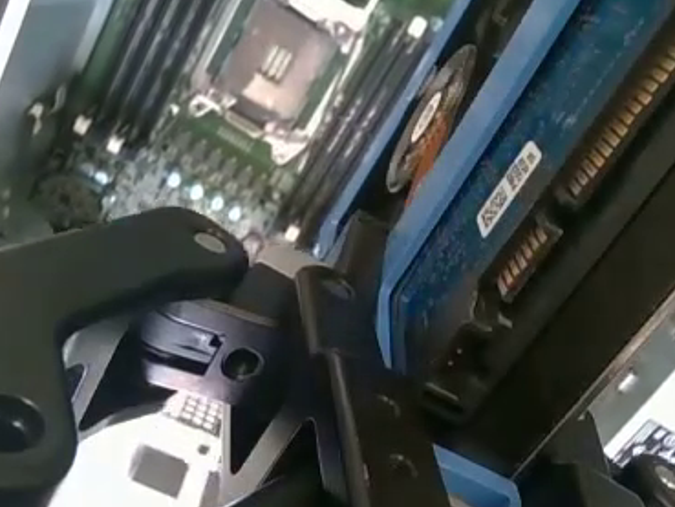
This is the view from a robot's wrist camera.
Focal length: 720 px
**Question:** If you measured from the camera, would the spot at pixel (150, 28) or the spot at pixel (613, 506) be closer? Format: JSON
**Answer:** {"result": "spot at pixel (613, 506)"}

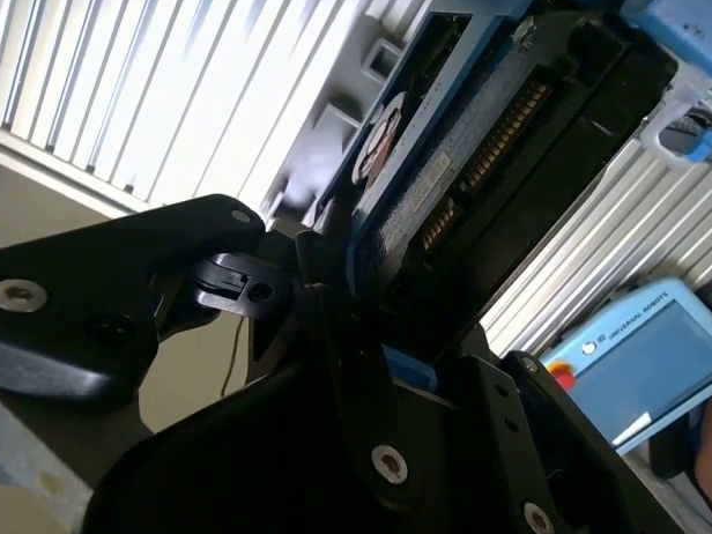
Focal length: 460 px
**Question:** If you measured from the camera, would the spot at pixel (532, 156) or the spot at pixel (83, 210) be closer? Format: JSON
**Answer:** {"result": "spot at pixel (532, 156)"}

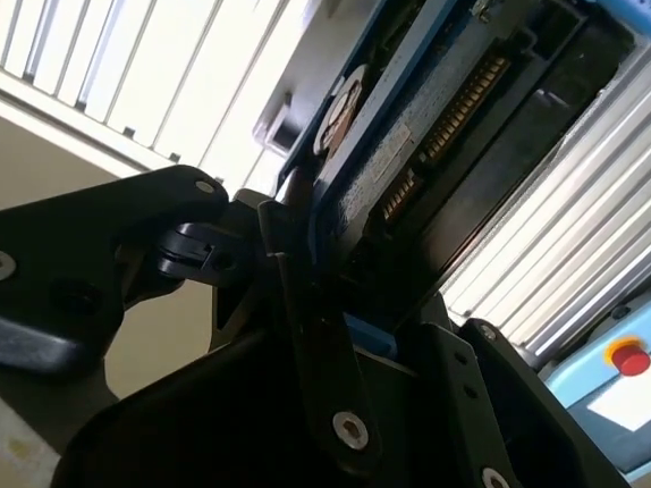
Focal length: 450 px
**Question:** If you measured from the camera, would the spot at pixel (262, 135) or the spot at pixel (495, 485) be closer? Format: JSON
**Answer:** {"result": "spot at pixel (495, 485)"}

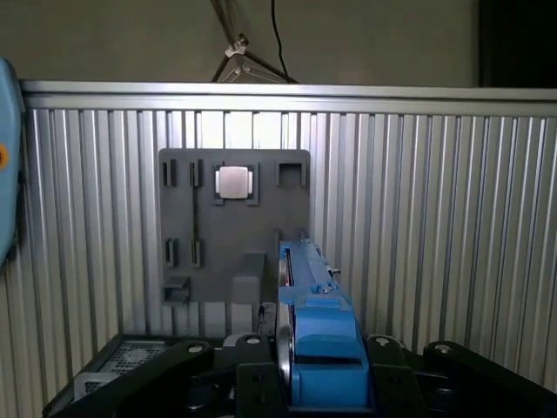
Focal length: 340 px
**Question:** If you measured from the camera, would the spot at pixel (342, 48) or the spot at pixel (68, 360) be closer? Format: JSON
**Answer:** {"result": "spot at pixel (68, 360)"}

